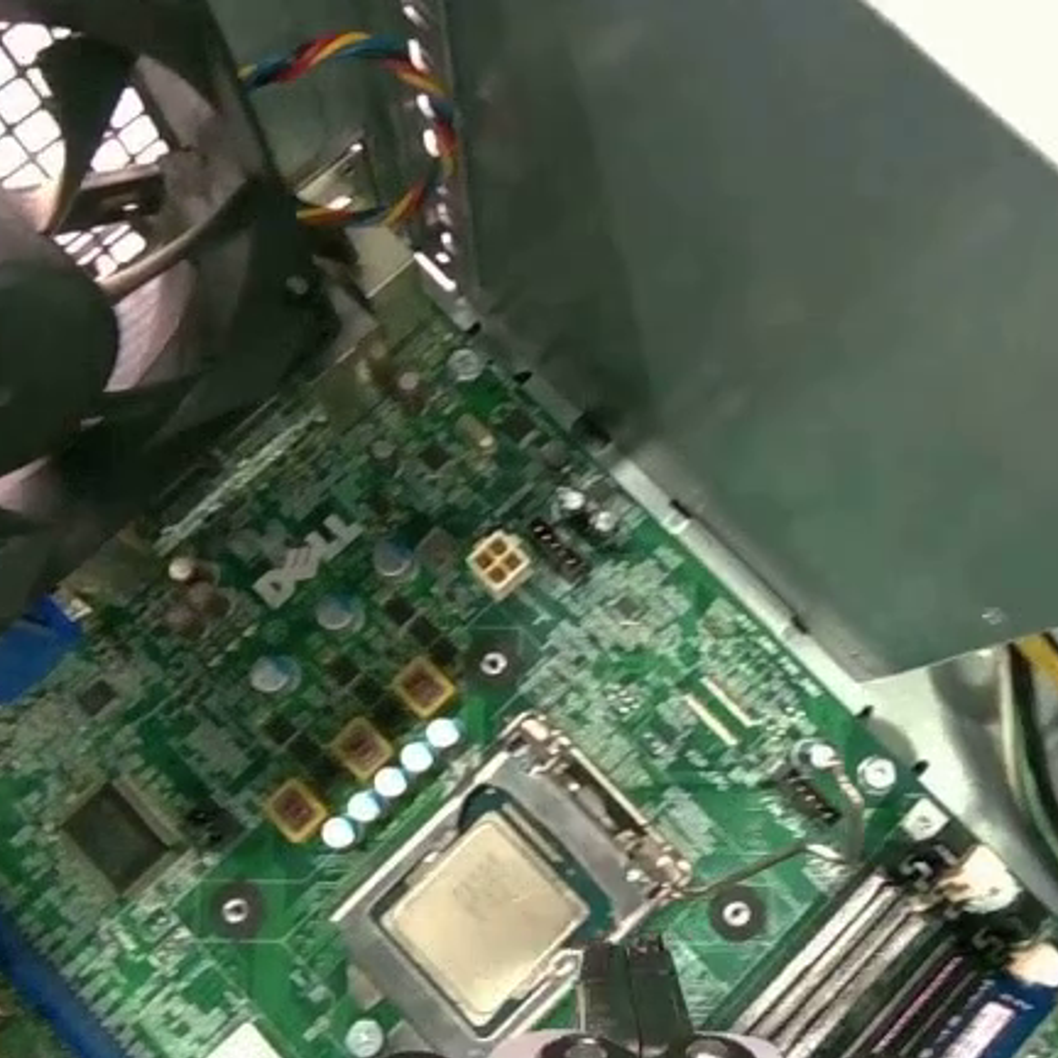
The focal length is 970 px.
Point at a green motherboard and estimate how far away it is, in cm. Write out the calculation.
Location: (410, 569)
Endpoints: (418, 322), (458, 1038)
Span in the image = sqrt((458 - 418)^2 + (1038 - 322)^2) = 717 px
True span: about 16.0 cm
Depth = focal length * true span / span in the image = 970 * 16.0 / 717 = 21.6 cm
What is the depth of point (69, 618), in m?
0.212
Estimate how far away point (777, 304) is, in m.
0.136
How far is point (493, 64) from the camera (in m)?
0.146
